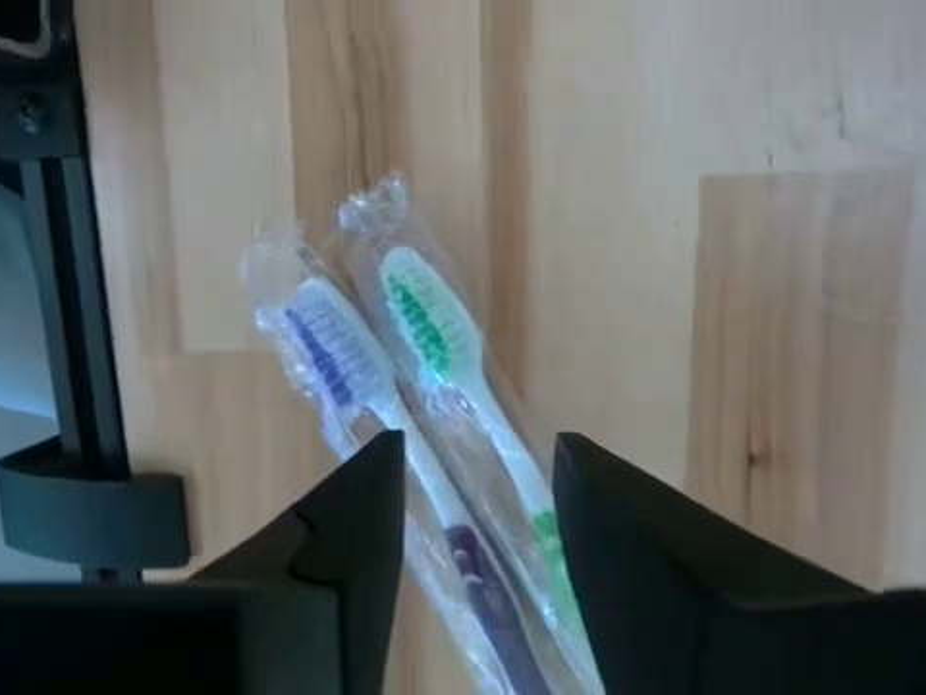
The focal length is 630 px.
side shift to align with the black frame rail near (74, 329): left by 102 millimetres
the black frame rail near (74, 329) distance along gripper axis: 60 millimetres
